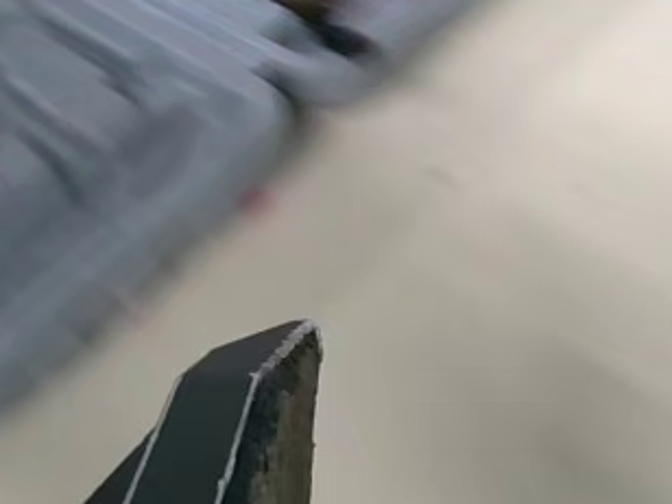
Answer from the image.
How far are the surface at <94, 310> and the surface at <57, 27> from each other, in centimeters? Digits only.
11.1
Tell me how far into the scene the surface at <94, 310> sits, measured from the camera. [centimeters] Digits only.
20.5
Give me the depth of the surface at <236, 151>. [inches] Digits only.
8.7
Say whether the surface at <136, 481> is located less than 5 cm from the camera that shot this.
no
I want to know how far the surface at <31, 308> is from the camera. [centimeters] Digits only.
20.2
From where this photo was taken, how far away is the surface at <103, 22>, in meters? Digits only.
0.266
